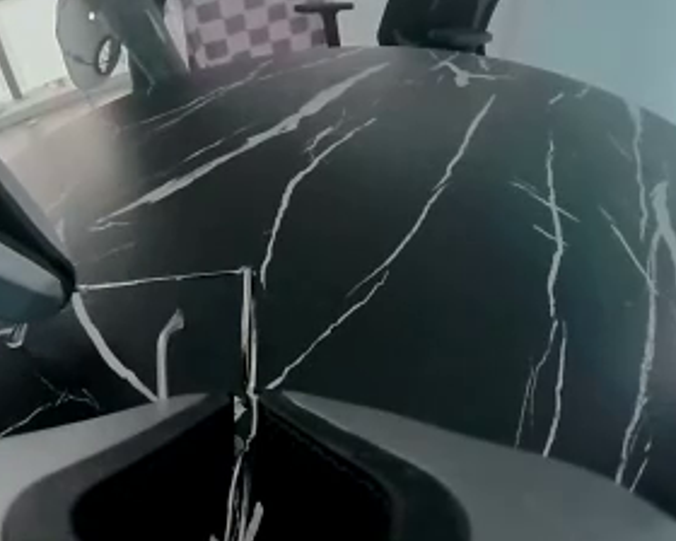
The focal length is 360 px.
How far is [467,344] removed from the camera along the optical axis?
0.17 metres

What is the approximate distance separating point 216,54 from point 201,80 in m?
0.95

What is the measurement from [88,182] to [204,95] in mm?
179

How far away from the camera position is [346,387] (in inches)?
6.04

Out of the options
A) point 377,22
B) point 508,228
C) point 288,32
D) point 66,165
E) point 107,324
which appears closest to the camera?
point 107,324

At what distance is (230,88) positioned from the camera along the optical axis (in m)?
0.36

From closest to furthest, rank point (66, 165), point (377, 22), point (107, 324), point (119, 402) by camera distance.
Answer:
point (119, 402) → point (107, 324) → point (66, 165) → point (377, 22)

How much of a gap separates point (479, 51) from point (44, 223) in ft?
3.89

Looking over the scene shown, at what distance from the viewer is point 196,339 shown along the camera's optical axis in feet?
0.53

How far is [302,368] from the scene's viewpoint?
158mm

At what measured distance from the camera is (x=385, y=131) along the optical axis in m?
0.30

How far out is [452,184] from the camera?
251 mm

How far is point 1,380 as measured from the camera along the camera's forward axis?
13.1 centimetres

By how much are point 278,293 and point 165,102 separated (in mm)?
301

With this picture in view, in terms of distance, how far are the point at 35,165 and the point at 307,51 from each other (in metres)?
0.39

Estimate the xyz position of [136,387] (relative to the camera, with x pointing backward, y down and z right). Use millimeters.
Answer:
(-142, 55, -86)

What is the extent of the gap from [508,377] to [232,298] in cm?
13.4

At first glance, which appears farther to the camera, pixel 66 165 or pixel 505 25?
pixel 505 25

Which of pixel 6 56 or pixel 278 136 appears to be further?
pixel 6 56

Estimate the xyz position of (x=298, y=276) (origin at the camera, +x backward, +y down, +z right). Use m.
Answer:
(-0.191, 0.003, -0.021)

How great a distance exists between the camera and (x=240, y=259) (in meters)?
0.20

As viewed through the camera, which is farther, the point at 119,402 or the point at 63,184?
the point at 63,184

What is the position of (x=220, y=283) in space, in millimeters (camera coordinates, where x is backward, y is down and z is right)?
(-184, 8, -61)
